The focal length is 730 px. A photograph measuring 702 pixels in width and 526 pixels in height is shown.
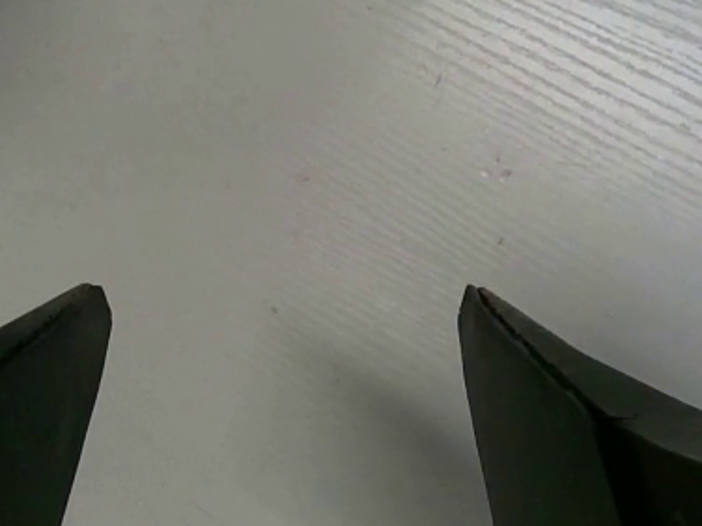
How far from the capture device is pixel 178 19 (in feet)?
0.97

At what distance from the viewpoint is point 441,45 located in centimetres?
25.7

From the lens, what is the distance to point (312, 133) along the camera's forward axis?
277 mm

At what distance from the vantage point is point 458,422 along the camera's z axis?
10.41 inches

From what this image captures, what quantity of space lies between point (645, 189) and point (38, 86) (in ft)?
0.85

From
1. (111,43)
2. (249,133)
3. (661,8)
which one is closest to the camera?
(661,8)

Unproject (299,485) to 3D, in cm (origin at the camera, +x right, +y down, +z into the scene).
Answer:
(-2.0, 8.6, 28.9)

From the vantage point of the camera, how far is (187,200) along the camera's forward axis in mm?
299

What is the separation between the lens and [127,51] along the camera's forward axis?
30.4 cm

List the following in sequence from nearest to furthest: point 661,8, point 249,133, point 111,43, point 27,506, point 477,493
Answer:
point 27,506
point 661,8
point 477,493
point 249,133
point 111,43

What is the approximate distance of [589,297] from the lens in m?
0.24

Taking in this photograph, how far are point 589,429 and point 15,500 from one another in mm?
79

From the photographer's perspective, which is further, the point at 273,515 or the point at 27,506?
the point at 273,515

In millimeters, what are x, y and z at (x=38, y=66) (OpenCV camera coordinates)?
(-143, -90, 323)

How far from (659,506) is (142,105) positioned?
27.7 centimetres

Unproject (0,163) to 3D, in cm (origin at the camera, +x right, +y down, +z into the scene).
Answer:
(-16.5, -4.7, 33.4)

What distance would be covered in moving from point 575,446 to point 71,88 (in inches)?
11.43

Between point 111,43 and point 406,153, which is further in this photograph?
point 111,43

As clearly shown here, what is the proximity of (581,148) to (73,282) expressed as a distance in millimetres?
221

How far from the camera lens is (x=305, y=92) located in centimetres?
27.7

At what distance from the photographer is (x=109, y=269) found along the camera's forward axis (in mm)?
316

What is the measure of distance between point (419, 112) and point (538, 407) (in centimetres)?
17.5
